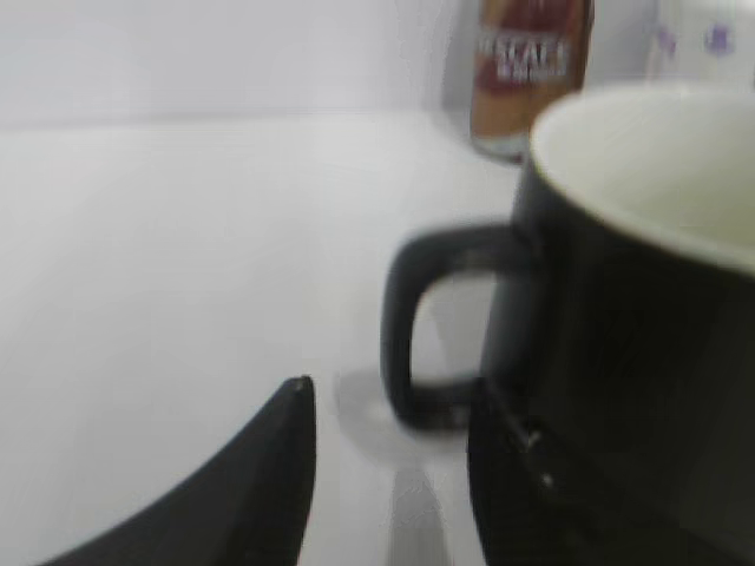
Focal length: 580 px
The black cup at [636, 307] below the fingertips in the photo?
No.

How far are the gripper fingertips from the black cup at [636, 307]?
5.4cm in a straight line.

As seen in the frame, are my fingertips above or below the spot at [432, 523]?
The fingertips appear above the spot at [432, 523] in the frame.

